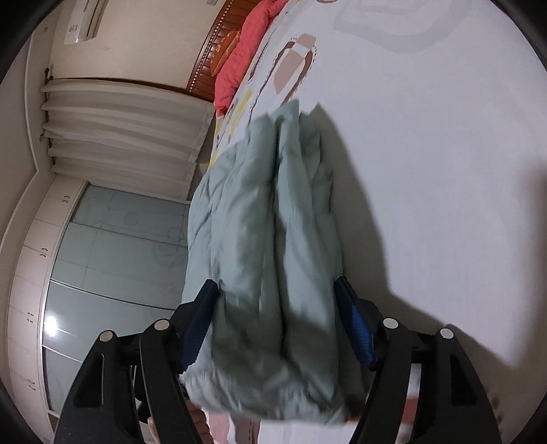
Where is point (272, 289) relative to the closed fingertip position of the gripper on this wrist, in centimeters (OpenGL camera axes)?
(-0.3, 0.7, 2.8)

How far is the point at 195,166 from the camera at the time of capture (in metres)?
2.057

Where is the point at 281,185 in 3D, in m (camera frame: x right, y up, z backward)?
(0.003, 0.025, -0.120)

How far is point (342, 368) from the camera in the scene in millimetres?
91

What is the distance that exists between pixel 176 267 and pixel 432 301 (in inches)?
92.09

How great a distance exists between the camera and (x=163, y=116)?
1.488 metres

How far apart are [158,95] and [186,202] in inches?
57.18

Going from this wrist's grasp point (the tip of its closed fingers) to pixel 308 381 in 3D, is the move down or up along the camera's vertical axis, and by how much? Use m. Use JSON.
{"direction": "down", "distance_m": 0.034}

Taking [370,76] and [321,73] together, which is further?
[321,73]

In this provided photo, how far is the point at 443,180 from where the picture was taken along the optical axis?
0.222 feet

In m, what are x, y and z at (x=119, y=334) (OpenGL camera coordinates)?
(-1.461, -0.971, -1.375)

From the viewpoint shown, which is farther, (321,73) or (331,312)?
(321,73)

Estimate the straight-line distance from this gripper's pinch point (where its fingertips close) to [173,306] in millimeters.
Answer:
2128

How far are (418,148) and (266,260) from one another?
0.319 ft

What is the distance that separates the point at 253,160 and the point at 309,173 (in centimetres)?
3.9

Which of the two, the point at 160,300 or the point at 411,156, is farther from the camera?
the point at 160,300

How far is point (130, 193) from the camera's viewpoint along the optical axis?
7.048 feet

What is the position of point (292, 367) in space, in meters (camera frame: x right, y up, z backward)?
(0.007, -0.064, -0.083)

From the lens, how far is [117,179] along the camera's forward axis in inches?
75.07

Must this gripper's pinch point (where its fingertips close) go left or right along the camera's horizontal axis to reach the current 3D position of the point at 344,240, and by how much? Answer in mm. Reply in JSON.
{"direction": "right", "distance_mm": 41}

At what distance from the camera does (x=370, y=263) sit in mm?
106

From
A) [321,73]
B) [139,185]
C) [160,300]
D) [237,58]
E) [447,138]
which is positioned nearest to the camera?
[447,138]

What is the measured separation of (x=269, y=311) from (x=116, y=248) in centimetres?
237.6

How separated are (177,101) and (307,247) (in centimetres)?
186.4

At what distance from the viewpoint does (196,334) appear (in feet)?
0.254

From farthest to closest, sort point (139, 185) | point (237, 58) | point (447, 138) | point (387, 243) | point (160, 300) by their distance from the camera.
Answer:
1. point (139, 185)
2. point (160, 300)
3. point (237, 58)
4. point (387, 243)
5. point (447, 138)

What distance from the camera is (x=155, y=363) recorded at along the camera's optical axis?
49mm
